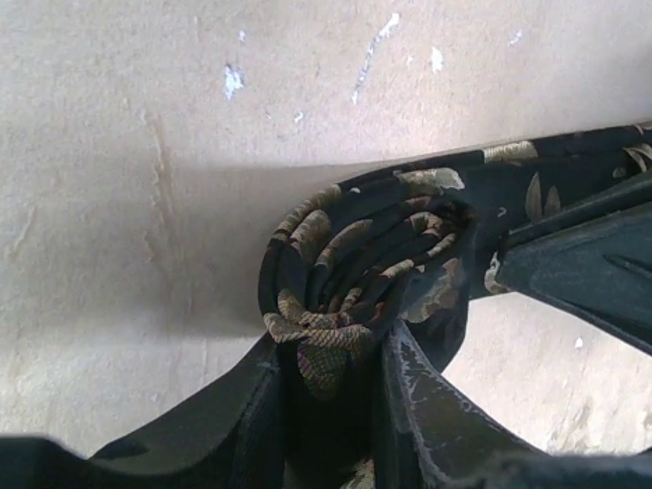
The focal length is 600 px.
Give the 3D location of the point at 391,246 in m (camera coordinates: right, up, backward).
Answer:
(0.019, -0.001, -0.175)

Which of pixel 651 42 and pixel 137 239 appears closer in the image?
pixel 137 239

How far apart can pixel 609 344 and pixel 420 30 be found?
199mm

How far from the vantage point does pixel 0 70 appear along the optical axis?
0.14 m

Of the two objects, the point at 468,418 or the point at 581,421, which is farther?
the point at 581,421

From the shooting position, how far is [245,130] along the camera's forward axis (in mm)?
171

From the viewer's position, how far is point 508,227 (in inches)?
8.53

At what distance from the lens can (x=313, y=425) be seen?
0.13 metres

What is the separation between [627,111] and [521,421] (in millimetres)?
150

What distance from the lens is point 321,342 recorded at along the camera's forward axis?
0.13m

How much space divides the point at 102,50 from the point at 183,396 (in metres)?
0.10

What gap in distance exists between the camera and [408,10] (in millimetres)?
185

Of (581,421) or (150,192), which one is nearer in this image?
(150,192)

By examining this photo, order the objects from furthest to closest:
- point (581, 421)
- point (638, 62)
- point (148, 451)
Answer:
point (581, 421), point (638, 62), point (148, 451)

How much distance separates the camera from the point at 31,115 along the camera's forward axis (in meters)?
0.14

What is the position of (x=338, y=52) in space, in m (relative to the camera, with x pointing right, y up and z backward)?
(0.004, 0.057, -0.177)

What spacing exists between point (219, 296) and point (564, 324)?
17.2 cm

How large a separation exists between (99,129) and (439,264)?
0.10 m

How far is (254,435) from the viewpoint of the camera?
0.292ft

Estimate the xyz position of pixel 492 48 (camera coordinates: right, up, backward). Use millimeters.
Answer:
(58, 69, -205)

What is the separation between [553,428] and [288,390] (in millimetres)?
217

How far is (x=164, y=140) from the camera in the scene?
161mm

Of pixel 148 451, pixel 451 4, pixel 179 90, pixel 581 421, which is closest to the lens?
pixel 148 451
